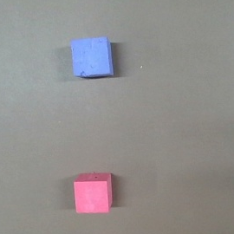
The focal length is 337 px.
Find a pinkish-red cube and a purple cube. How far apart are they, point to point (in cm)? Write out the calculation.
Pinkish-red cube: at (93, 193), depth ≈ 60.2 cm
Purple cube: at (92, 57), depth ≈ 55.4 cm
Gap across the image ≈ 22.9 cm
Depth gap = 60.2 - 55.4 = 4.8 cm
Straight-line distance = √(gap across the image² + depth gap²) = √(22.9² + 4.8²) = 23.4 cm
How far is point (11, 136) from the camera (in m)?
0.642
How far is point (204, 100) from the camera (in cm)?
61.9
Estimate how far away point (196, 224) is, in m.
0.666
